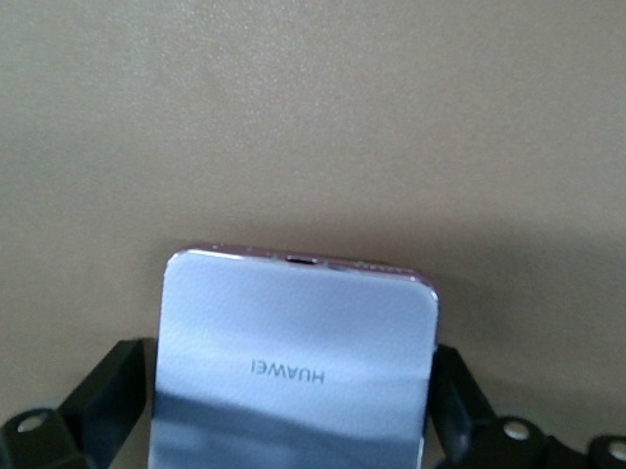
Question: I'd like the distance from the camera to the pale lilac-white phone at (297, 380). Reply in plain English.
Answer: 12.5 cm.

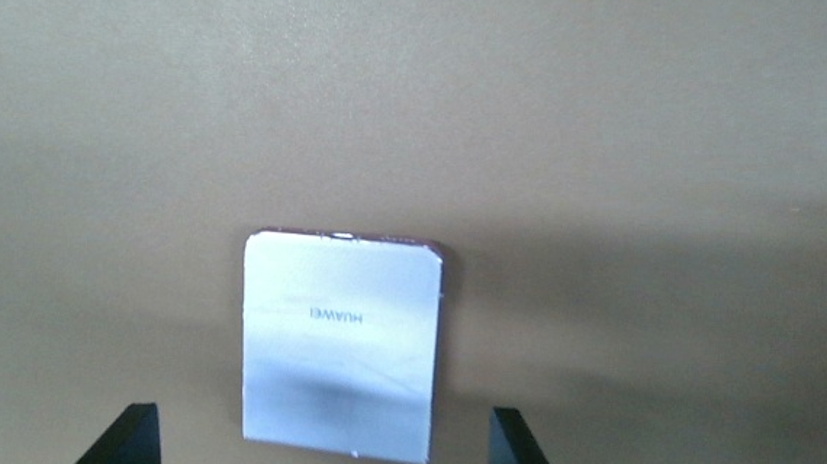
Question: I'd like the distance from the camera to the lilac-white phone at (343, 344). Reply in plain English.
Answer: 20.8 cm.

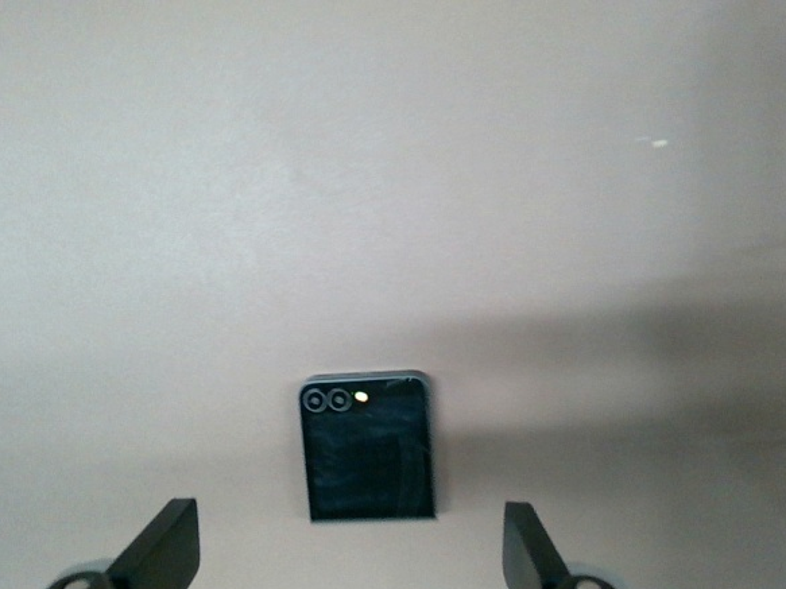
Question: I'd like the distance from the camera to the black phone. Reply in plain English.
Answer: 28.9 cm.

